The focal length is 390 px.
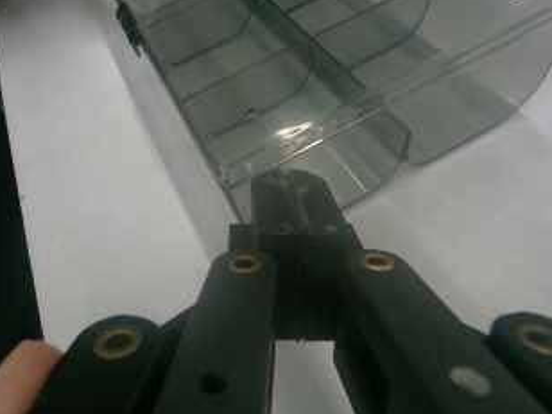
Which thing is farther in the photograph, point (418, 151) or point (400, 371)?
point (418, 151)

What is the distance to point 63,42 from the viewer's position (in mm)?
232

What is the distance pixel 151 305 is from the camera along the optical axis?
0.133m

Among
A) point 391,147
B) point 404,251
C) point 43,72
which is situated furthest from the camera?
point 43,72

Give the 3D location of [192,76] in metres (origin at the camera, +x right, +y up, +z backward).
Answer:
(-0.041, 0.065, -0.191)

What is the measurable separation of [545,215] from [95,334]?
13.7 centimetres

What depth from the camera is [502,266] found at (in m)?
0.124

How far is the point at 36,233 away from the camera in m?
0.157

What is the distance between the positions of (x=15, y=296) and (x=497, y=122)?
198mm

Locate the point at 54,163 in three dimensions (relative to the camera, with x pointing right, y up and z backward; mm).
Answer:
(-104, 20, -177)

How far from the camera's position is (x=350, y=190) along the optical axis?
0.145m

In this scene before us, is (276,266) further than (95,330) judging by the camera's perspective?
Yes

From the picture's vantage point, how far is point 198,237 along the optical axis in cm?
14.5

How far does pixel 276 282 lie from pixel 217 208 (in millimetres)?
81

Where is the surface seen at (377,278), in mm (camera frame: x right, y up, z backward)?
(18, -13, -69)

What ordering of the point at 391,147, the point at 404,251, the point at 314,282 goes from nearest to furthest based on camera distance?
the point at 314,282, the point at 404,251, the point at 391,147

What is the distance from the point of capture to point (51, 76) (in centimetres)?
21.6

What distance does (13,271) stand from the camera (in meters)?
0.152

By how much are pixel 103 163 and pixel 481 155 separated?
156 millimetres

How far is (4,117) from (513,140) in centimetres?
24.3

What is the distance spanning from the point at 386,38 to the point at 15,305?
7.75 inches

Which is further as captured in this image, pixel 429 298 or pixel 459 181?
pixel 459 181

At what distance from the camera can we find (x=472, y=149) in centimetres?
14.8
